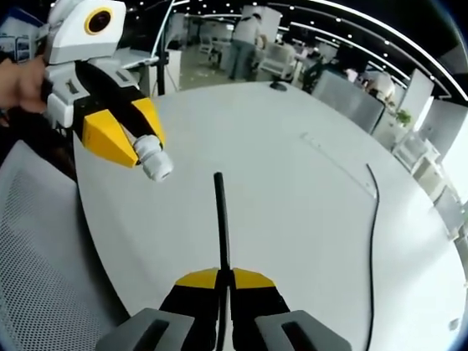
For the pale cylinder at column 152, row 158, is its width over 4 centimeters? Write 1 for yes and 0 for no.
0
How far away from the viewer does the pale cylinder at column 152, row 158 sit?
112 millimeters
